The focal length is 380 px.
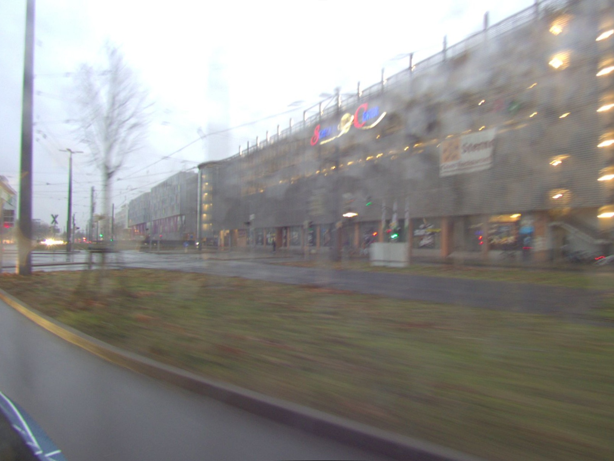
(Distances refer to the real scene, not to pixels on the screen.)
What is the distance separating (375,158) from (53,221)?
140 ft

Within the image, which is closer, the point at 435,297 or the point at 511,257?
the point at 435,297

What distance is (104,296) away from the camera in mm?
9764

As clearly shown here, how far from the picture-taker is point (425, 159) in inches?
1800

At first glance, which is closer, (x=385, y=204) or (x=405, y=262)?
(x=405, y=262)

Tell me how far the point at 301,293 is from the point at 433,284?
5602 mm

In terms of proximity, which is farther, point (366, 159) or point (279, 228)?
point (279, 228)

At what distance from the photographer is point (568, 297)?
10.6 metres

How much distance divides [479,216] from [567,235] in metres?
8.99

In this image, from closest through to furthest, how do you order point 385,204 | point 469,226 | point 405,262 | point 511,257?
point 405,262
point 511,257
point 469,226
point 385,204

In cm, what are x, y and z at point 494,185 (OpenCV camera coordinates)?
(1923, -447, 3820)

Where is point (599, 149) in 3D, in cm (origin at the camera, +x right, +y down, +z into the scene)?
(2372, -639, 2989)

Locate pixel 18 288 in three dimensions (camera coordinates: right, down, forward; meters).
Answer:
(-8.51, 1.67, 11.77)

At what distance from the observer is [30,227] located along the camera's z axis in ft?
52.1

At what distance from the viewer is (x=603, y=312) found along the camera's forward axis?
7970 millimetres

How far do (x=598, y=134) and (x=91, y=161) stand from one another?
36.2 metres

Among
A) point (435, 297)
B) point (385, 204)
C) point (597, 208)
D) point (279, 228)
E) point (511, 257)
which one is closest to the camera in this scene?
point (435, 297)

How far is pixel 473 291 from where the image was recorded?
12.1m

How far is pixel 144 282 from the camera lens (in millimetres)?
14724

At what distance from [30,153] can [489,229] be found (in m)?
37.7

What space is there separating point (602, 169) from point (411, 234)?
21.7 metres

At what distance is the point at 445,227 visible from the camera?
4346 centimetres

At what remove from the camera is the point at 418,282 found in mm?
15290
